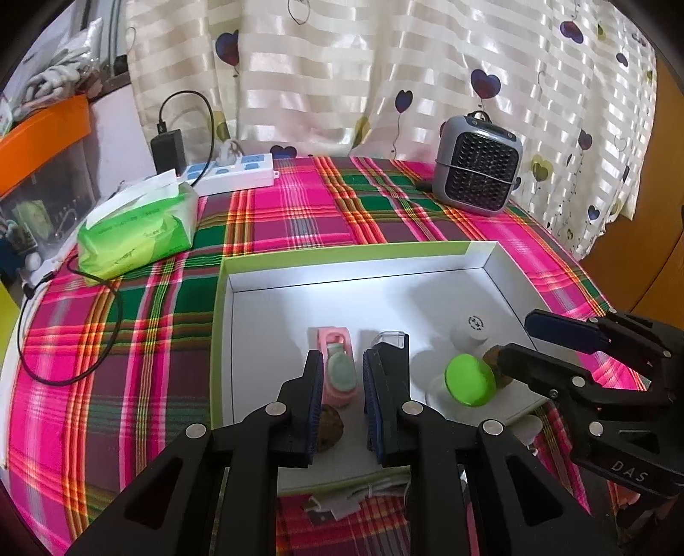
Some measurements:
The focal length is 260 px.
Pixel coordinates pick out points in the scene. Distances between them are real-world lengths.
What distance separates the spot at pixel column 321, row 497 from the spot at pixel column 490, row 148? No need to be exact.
A straight line from the spot at pixel column 321, row 497 to the spot at pixel column 490, row 148 would be 38 centimetres long.
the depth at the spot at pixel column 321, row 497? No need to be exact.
The distance from the camera to the spot at pixel column 321, row 497 is 10 centimetres.
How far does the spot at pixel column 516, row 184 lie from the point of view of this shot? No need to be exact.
The z-distance from the camera to the spot at pixel column 516, row 184 is 47 centimetres.
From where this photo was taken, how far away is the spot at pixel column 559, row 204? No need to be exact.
The estimated depth of the spot at pixel column 559, row 204 from the camera is 61 centimetres.
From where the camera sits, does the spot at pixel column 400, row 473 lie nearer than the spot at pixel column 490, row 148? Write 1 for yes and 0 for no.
1
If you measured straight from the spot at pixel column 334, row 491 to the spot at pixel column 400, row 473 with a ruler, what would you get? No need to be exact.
The distance from the spot at pixel column 334, row 491 to the spot at pixel column 400, row 473 is 4 centimetres.
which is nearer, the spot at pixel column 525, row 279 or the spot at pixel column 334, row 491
Between the spot at pixel column 525, row 279 and the spot at pixel column 334, row 491, the lens is nearest to the spot at pixel column 334, row 491.
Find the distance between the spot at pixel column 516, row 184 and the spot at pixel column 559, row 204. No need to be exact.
A string stretched from the spot at pixel column 516, row 184 to the spot at pixel column 559, row 204 would measure 35 centimetres.
